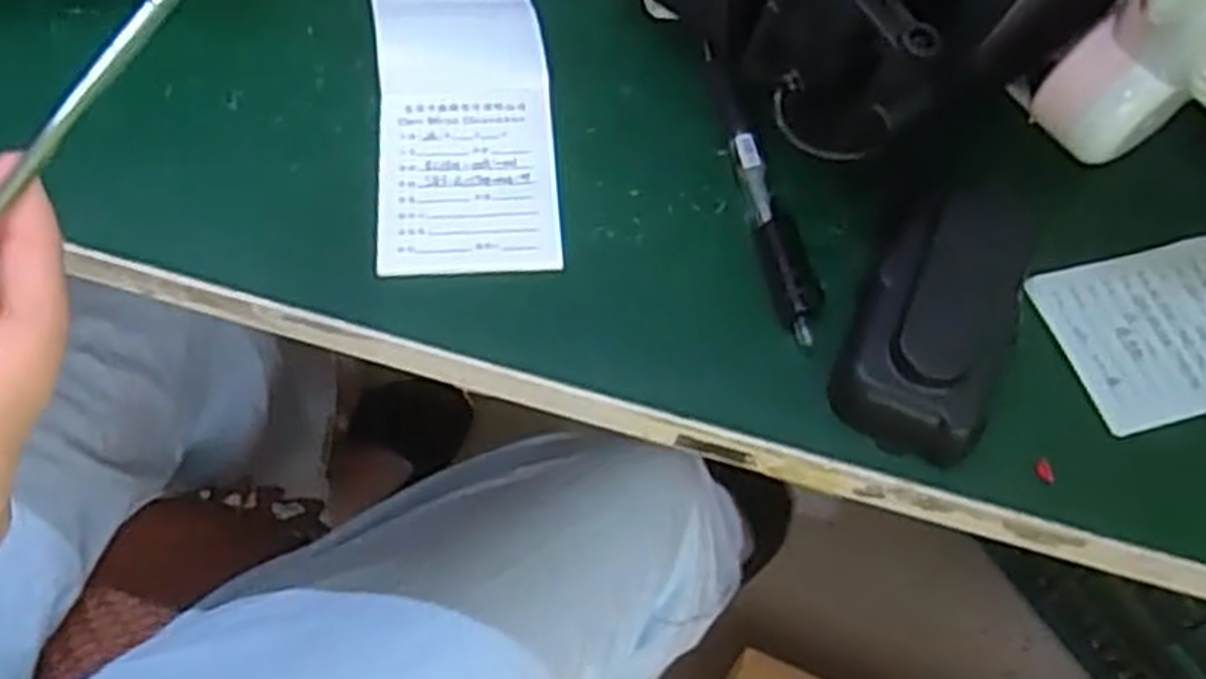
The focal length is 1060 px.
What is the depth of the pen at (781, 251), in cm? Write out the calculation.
Edges: (745, 129), (812, 346)
Actual size across the line of sight ~ 8.2 cm
Apparent size = sqrt((812 - 745)**2 + (346 - 129)**2) = 227 px
Depth = focal length * actual size / apparent size = 1060 * 8.2 / 227 = 38.3 cm
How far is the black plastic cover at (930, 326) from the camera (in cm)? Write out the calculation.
Edges: (986, 185), (888, 448)
Actual size across the line of sight ~ 9.8 cm
Apparent size = sqrt((986 - 888)**2 + (448 - 185)**2) = 281 px
Depth = focal length * actual size / apparent size = 1060 * 9.8 / 281 = 37.0 cm
